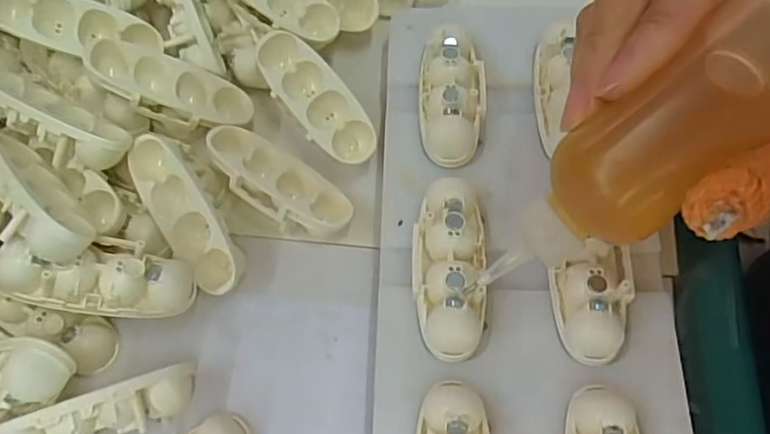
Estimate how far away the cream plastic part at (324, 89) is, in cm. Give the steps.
Edge pixels: (263, 35), (367, 159)
Physical span: about 6.5 cm
Span in the image = sqrt((367 - 263)^2 + (159 - 35)^2) = 162 px
Focal length: about 630 px
Distance = focal length * physical span / span in the image = 630 * 6.5 / 162 = 25.3 cm
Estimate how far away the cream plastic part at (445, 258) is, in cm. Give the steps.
Edge pixels: (450, 177), (449, 361)
Physical span: about 6.3 cm
Span in the image = sqrt((450 - 449)^2 + (361 - 177)^2) = 184 px
Distance = focal length * physical span / span in the image = 630 * 6.3 / 184 = 21.6 cm
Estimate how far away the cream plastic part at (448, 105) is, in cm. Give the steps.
Edge pixels: (452, 24), (452, 167)
Physical span: about 5.6 cm
Span in the image = 167 - 24 = 143 px
Distance = focal length * physical span / span in the image = 630 * 5.6 / 143 = 24.7 cm
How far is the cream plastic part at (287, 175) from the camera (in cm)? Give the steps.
Edge pixels: (208, 132), (339, 230)
Physical span: about 6.5 cm
Span in the image = sqrt((339 - 208)^2 + (230 - 132)^2) = 164 px
Distance = focal length * physical span / span in the image = 630 * 6.5 / 164 = 25.0 cm
